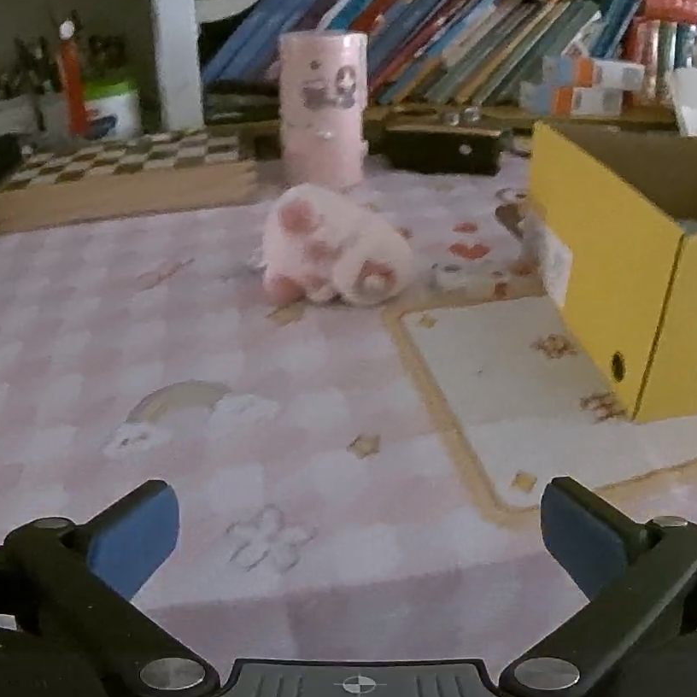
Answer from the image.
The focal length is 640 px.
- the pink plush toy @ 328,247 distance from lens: 41.8 centimetres
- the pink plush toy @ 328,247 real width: 7.0 centimetres
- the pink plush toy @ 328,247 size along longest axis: 10.0 centimetres
